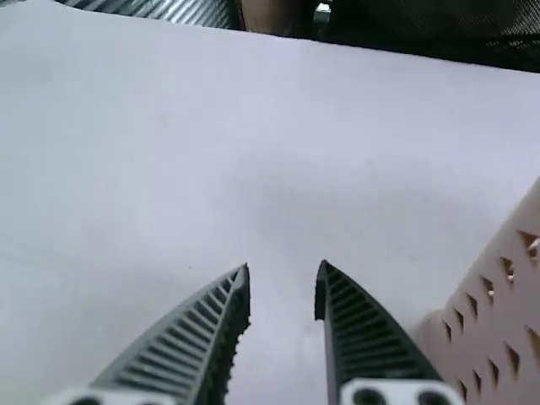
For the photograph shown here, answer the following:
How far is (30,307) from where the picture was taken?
227mm

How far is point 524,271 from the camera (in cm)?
12.3

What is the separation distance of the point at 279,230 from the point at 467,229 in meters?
0.125

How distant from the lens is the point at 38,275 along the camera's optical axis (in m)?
0.241

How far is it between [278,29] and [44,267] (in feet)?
3.547

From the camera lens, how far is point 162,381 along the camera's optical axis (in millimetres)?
82

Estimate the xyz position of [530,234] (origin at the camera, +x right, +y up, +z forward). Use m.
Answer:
(0.084, -0.010, 0.123)

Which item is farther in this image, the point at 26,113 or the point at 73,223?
the point at 26,113

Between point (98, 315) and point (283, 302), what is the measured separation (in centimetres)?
10.8

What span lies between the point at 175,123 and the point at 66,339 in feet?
0.619

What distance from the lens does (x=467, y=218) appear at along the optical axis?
26.1cm

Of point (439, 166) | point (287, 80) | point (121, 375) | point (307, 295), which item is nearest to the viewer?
point (121, 375)

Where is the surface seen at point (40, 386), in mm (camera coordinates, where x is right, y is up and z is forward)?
(-121, -96, 200)

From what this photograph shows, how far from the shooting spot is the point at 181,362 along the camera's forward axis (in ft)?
0.288

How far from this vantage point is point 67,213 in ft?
0.889

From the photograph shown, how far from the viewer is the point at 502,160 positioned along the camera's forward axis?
29.3 cm

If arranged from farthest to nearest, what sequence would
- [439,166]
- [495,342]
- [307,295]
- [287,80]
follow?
1. [287,80]
2. [439,166]
3. [307,295]
4. [495,342]

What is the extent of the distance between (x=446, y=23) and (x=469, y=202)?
0.371 m

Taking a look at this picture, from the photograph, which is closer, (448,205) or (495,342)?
(495,342)

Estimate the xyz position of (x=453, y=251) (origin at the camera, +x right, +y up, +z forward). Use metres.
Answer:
(0.118, -0.030, 0.245)

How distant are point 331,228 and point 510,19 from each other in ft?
1.448

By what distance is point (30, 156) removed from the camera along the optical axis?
0.307 metres

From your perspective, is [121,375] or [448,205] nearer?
[121,375]
